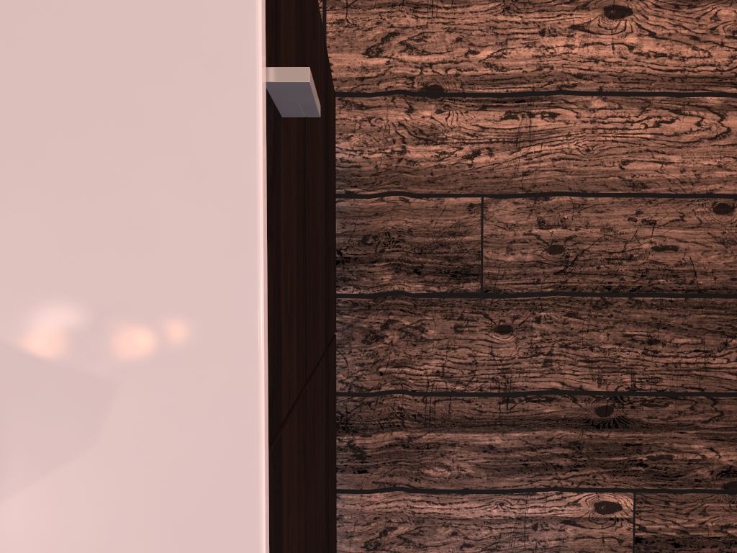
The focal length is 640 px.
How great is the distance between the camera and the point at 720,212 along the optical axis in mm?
1226

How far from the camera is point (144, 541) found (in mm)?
304

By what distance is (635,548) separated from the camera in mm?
1272

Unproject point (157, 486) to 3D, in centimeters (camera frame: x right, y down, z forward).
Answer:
(-10, 9, 30)

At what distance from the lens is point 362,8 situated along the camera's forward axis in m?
1.23

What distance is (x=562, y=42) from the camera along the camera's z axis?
4.03 ft

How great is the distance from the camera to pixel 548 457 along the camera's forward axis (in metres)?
1.25

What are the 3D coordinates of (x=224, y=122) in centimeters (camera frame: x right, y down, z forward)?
(-7, -8, 29)

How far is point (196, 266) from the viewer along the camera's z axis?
0.29 meters

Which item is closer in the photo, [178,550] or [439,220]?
[178,550]

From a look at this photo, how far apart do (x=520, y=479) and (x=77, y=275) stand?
1.12 meters

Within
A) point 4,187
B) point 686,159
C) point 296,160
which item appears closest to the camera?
point 4,187

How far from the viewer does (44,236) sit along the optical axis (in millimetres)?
294

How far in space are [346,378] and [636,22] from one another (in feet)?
2.90

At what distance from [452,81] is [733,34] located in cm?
55

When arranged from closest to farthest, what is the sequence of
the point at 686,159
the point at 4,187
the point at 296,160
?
the point at 4,187
the point at 296,160
the point at 686,159

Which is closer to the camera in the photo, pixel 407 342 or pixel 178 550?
pixel 178 550

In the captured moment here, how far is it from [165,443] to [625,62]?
122 cm

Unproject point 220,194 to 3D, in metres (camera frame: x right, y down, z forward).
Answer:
(-0.07, -0.05, 0.29)

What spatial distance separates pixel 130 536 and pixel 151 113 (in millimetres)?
199

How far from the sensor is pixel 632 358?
1.24 meters

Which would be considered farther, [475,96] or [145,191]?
[475,96]

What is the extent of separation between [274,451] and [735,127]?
4.03ft
